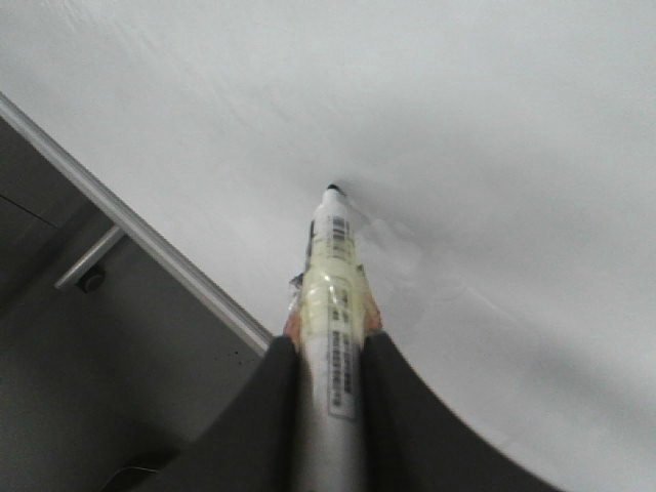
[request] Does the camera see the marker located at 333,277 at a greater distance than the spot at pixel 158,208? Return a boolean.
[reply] false
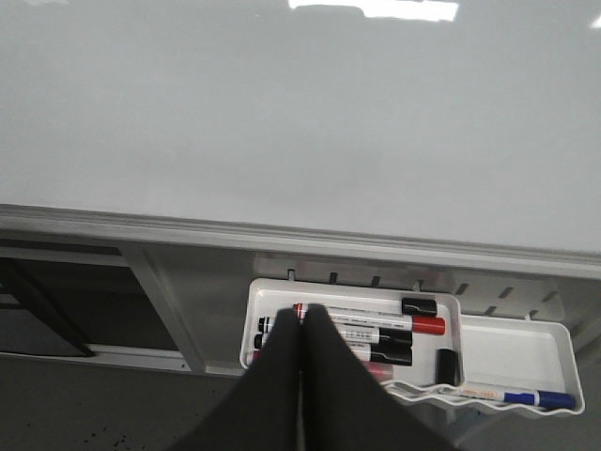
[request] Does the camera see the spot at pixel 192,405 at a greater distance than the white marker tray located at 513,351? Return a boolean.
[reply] true
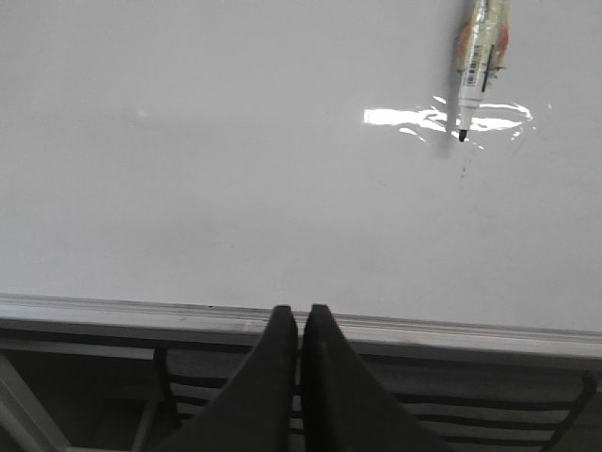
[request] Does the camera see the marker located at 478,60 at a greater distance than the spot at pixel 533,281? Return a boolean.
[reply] false
